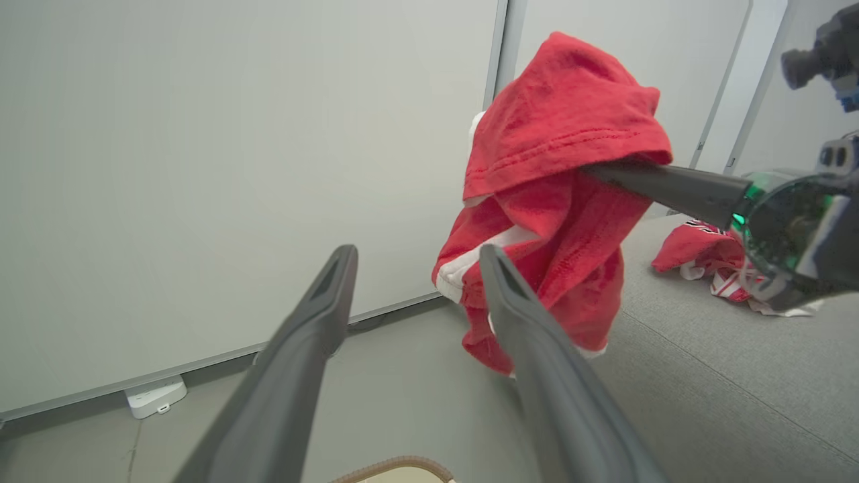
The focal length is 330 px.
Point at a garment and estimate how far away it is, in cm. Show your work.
Location: (568, 119)
Edge pixels: (465, 180), (625, 236)
Apparent size = √((625 − 465)² + (236 − 180)²) = 170 px
True size ≈ 9.3 cm
Depth = focal length × true size / apparent size = 330 × 9.3 / 170 = 18.1 cm
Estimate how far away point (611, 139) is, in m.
0.15
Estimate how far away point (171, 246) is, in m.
0.53
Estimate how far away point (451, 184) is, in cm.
78.0
